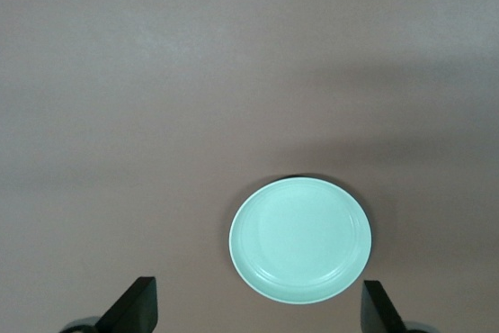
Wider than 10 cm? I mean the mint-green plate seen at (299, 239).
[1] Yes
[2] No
[1] Yes

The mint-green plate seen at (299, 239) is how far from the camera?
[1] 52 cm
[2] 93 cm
[1] 52 cm

